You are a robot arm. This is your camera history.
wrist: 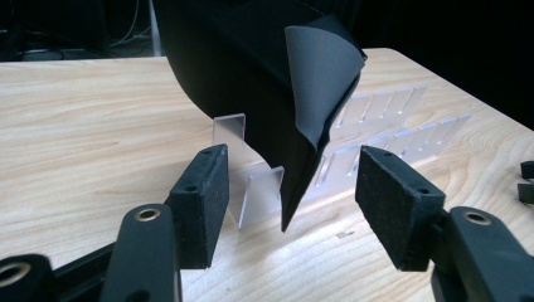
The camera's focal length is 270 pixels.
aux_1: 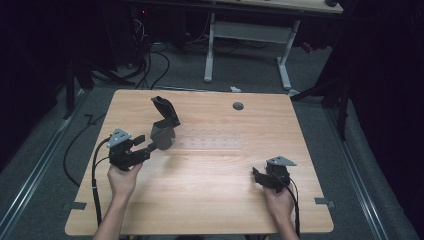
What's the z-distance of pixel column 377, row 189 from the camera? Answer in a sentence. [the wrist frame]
The estimated depth of pixel column 377, row 189 from the camera is 9.0 centimeters.
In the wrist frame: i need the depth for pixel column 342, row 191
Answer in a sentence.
The distance between the camera and pixel column 342, row 191 comes out to 32.5 centimeters.
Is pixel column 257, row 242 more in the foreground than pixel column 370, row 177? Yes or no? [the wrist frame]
No
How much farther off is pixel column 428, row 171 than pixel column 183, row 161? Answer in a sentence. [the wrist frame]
The camera's distance to pixel column 428, row 171 is greater than its distance to pixel column 183, row 161 by 5.8 centimeters.
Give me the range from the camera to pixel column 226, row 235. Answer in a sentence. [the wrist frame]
The distance between the camera and pixel column 226, row 235 comes out to 26.3 centimeters.
